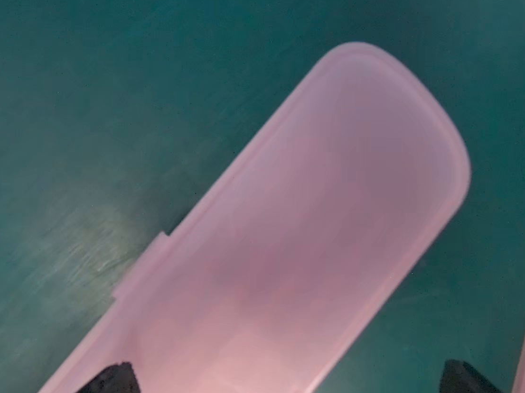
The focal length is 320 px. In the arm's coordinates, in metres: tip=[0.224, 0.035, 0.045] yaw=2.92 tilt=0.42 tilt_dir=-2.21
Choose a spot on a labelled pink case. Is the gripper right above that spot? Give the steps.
Labelled pink case: at (249, 297)
Going straight down, the gripper lands at: (274, 317)
Error right in the image ≈ -0.010 m
Error up in the image ≈ 0.008 m
Image right, in the arm's axes = (cos(yaw), sin(yaw)) = (cos(2.92), sin(2.92)) = (-0.976, 0.220)
Image up, in the arm's axes = (-sin(yaw), cos(yaw)) = (-0.220, -0.976)
Move = error right × image right + error up × image up = -0.010 × (-0.976, 0.220) + 0.008 × (-0.220, -0.976) = (0.008, -0.010) m
New position = tip + move = (0.224, 0.035) + (0.008, -0.010) = (0.232, 0.025) m
Length of the move = √(0.008² + (-0.010)²) = 0.013 m
Lined up (within 0.02 m)? 0.013 < 0.02, so yes
